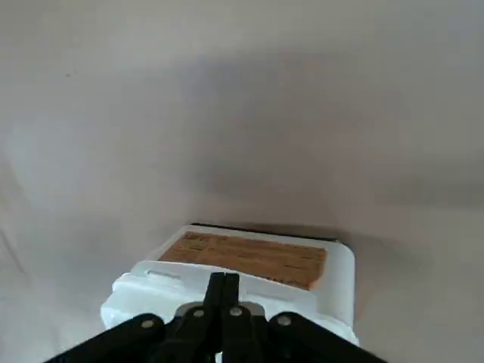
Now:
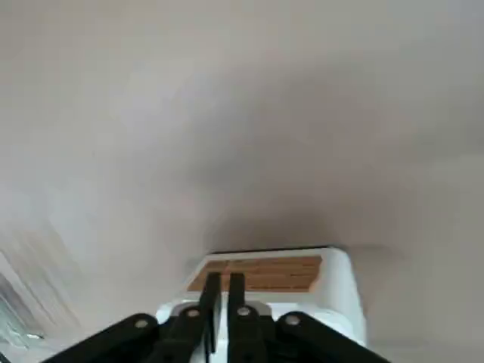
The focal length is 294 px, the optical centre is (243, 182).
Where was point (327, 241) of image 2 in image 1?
[333, 234]
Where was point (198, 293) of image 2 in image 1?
[171, 265]
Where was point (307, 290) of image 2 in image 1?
[306, 288]
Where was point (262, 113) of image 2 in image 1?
[294, 59]
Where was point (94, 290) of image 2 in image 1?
[51, 240]
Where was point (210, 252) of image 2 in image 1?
[190, 222]
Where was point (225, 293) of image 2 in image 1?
[204, 273]
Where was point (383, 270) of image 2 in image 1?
[390, 279]
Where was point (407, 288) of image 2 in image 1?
[413, 304]
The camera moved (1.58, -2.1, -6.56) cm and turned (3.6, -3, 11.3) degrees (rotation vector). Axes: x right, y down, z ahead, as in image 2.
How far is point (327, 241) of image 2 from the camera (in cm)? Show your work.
In image 1: (333, 234)
Lens distortion: small
Without the rotation = (333, 234) rotated by (-3.6, 3, -11.3) degrees = (362, 233)
Shift in x = 362 − 327 = 35 px
Pixels from centre = 362 − 243 = 119 px
Depth = (focal length × move right − pixels from centre × move ahead) ÷ shift = (294 × 1.58 − 119 × (-6.56)) ÷ 35 = (464.52 − (-780.64)) ÷ 35 = 1245.16 ÷ 35 = 35.6 cm
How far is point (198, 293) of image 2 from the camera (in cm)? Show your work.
In image 1: (171, 265)
Lens distortion: small
Without the rotation = (171, 265) rotated by (-3.6, 3, -11.3) degrees = (205, 296)
Shift in x = 205 − 198 = 7 px, too small to triangulate
Depth by eye ≈ 33.1 cm
